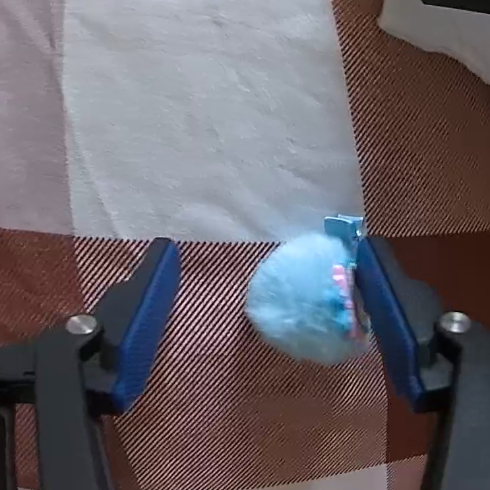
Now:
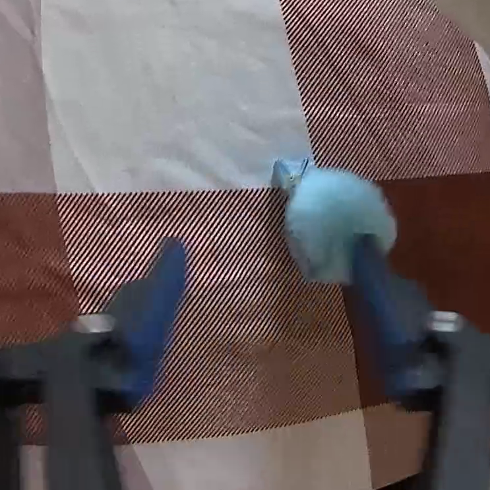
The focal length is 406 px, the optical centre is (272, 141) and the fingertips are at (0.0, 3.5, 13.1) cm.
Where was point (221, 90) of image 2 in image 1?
[268, 129]
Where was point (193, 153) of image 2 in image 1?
[234, 199]
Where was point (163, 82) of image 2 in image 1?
[201, 114]
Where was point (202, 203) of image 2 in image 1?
[240, 256]
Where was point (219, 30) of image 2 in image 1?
[268, 59]
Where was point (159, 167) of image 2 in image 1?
[194, 213]
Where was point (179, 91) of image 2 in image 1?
[220, 126]
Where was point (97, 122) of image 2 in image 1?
[124, 156]
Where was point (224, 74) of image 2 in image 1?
[273, 111]
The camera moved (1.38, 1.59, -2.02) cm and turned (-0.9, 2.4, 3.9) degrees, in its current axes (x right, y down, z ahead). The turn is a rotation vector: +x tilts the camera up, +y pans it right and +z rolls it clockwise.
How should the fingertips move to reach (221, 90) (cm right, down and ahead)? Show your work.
In image 1: (268, 129)
Lens distortion: small
With the camera's turn undone = (268, 129) rotated by (0.9, -2.4, -3.9) degrees = (250, 123)
Shift in y = 123 - 90 = 33 px
Pixels from centre = 123 - 141 = -18 px
Depth = (focal length * move down - pixels from centre * move ahead) / shift = (406 * 1.59 - (-18) * (-2.02)) / 33 = (645.54 - 36.36) / 33 = 609.18 / 33 = 18.5 cm
Right of the camera = (x - centre x) * depth / focal length = (221 - 272) * 18.5 / 406 = -2.3 cm
Down from the camera = (y - centre y) * depth / focal length = (90 - 141) * 18.5 / 406 = -2.3 cm
From the fingertips = (right, down, depth) - fingertips = (-2.3, -2.3, 18.5) - (0.0, 3.5, 13.1) = (-2.3, -5.8, 5.4) cm
Between the fingers? no
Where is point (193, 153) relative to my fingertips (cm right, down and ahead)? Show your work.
In image 1: (234, 199)
Lens distortion: small
With the camera's turn undone = (234, 199) rotated by (0.9, -2.4, -3.9) degrees = (221, 196)
Shift in y = 196 - 153 = 43 px
Pixels from centre = 196 - 141 = 55 px
Depth = (focal length * move down - pixels from centre * move ahead) / shift = (406 * 1.59 - 55 * (-2.02)) / 43 = (645.54 - (-111.1)) / 43 = 756.64 / 43 = 17.6 cm
Right of the camera = (x - centre x) * depth / focal length = (193 - 272) * 17.6 / 406 = -3.4 cm
Down from the camera = (y - centre y) * depth / focal length = (153 - 141) * 17.6 / 406 = 0.5 cm
From the fingertips = (right, down, depth) - fingertips = (-3.4, 0.5, 17.6) - (0.0, 3.5, 13.1) = (-3.4, -3.0, 4.5) cm
Between the fingers? no
